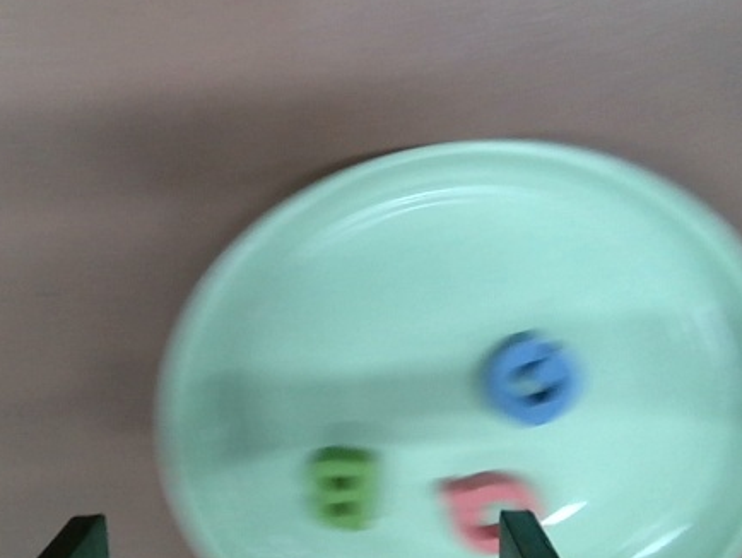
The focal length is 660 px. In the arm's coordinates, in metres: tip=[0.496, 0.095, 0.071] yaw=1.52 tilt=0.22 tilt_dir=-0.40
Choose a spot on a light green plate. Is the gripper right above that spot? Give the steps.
Light green plate: pixel (346, 326)
Spot straight below the gripper: (329, 388)
Offset right in the image: about 0.006 m
Offset up in the image: about 0.023 m
Image right, in the arm's axes = (cos(yaw), sin(yaw)) = (cos(1.52), sin(1.52)) = (0.051, 0.999)
Image up, in the arm's axes = (-sin(yaw), cos(yaw)) = (-0.999, 0.051)
Move = offset right * image right + offset up * image up = 0.006 * (0.051, 0.999) + 0.023 * (-0.999, 0.051) = (-0.023, 0.007) m
Target = tip + move = (0.496, 0.095) + (-0.023, 0.007) = (0.473, 0.102) m
Length of the move = sqrt((-0.023)^2 + 0.007^2) = 0.024 m
Lined up (within 0.02 m)? 0.024 >= 0.02, so no
